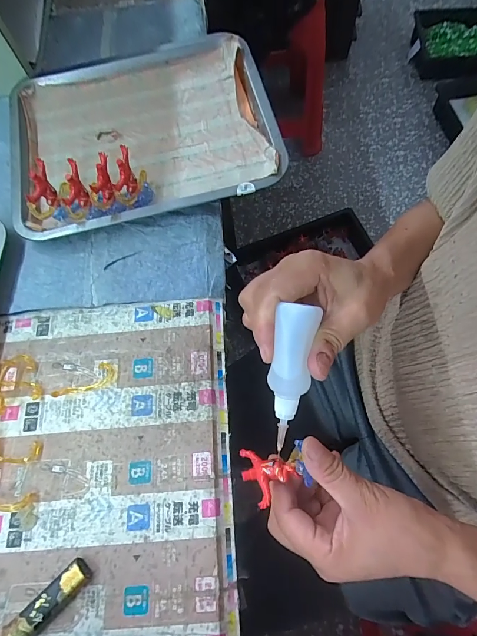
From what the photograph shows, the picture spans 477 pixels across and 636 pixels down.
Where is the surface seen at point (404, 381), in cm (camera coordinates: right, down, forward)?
(16.3, 6.5, 33.2)

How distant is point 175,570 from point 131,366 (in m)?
0.182

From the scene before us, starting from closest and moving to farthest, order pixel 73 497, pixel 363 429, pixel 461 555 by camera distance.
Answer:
pixel 461 555 → pixel 73 497 → pixel 363 429

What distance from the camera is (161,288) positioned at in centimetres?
37.4

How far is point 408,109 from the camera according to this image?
138.5cm

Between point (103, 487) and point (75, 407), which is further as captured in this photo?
point (75, 407)

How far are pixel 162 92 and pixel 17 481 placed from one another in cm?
48.9

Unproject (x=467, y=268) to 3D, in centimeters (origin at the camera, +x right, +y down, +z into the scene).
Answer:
(17.6, -3.6, 26.5)

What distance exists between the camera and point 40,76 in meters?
0.491

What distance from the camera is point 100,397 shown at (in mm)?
333

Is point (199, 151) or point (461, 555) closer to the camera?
point (461, 555)

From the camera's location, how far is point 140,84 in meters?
0.496

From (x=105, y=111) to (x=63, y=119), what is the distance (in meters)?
0.058

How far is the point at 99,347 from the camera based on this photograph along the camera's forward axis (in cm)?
35.4

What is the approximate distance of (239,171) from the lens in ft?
1.378

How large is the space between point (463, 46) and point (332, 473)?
6.110 feet

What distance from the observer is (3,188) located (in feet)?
1.444

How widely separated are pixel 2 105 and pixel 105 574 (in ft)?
1.907

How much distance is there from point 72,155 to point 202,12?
1.055ft

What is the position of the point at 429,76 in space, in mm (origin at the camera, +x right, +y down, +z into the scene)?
(743, -922, 1409)

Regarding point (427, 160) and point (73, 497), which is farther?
point (427, 160)

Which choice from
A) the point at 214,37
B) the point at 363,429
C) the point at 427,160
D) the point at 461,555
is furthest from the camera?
the point at 427,160

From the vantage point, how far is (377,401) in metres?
0.390
